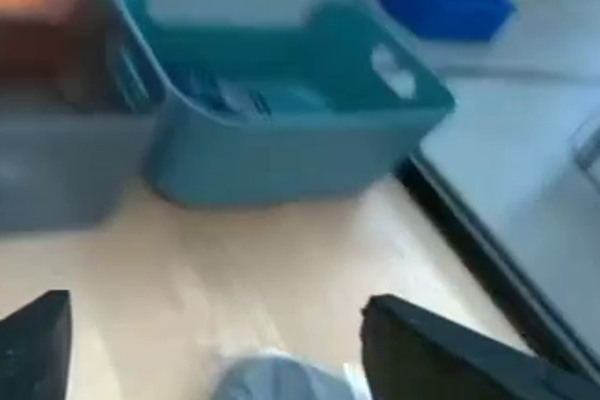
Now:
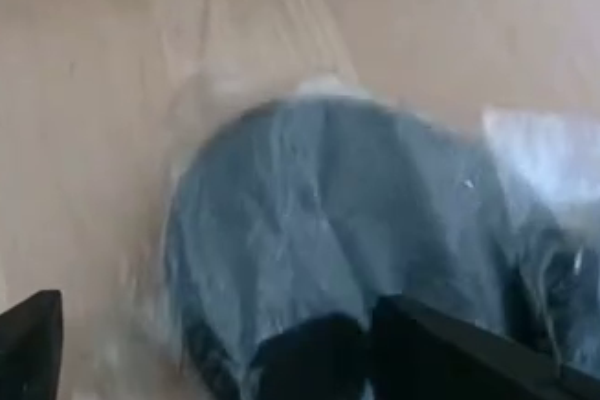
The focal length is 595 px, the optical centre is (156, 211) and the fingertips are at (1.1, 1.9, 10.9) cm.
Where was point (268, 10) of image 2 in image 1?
[242, 315]
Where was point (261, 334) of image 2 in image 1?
out of view
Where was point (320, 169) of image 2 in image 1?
[273, 387]
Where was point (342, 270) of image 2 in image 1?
out of view
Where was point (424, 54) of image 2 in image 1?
[317, 336]
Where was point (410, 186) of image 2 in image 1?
[313, 397]
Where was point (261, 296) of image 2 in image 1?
out of view
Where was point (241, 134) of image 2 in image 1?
[236, 372]
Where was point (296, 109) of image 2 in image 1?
[260, 361]
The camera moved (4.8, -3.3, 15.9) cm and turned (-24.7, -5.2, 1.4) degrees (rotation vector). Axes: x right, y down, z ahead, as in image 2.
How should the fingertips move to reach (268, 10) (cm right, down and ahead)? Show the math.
In image 1: (242, 315)
Lens distortion: small
Without the rotation = (242, 315) rotated by (24.7, 5.2, -1.4) degrees = (300, 50)
Shift in y = 50 − 10 = 40 px
Pixels from centre = 50 − 211 = -161 px
Depth = (focal length × move down − pixels from centre × move ahead) / shift = (595 × (-3.3) − (-161) × 15.9) / 40 = (-1963.5 − (-2559.9)) / 40 = 596.4 / 40 = 14.9 cm
Right of the camera = (x − centre x) × depth / focal length = (268 − 156) × 14.9 / 595 = 2.8 cm
Down from the camera = (y − centre y) × depth / focal length = (10 − 211) × 14.9 / 595 = -5.0 cm
Offset = (right, down, depth) − fingertips = (2.8, -5.0, 14.9) − (1.1, 1.9, 10.9) = (1.7, -6.9, 4.0) cm
If I closed now, would that point be between the fingertips? no
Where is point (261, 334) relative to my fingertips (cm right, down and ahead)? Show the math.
In image 1: out of view, so can't triangulate
Depth by eye ≈ 11.1 cm
Right of the camera = (x − centre x) × depth / focal length = (261 − 156) × 11.1 / 595 = 2.0 cm
Down from the camera = (y − centre y) × depth / focal length = (334 − 211) × 11.1 / 595 = 2.3 cm
Offset = (right, down, depth) − fingertips = (2.0, 2.3, 11.1) − (1.1, 1.9, 10.9) = (0.9, 0.4, 0.2) cm
If I closed now, would that point be between the fingertips? yes
